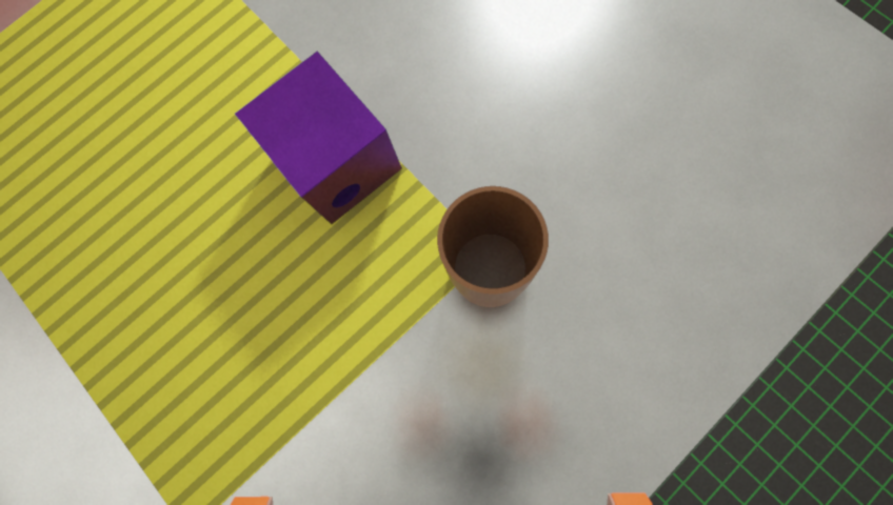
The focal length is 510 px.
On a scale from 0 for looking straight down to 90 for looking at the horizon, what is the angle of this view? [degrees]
About 13 deg.
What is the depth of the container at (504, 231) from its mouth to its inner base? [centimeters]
About 7.8 centimeters.
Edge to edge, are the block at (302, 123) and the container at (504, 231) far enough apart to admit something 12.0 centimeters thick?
No.
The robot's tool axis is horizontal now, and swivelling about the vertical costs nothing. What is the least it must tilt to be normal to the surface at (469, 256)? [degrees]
About 90 deg.
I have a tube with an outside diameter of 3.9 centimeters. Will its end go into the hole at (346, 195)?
No.
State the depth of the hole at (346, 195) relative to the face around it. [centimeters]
About 0.6 centimeters.
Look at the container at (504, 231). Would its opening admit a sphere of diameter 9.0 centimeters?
No.
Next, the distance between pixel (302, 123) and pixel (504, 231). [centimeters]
About 13.3 centimeters.
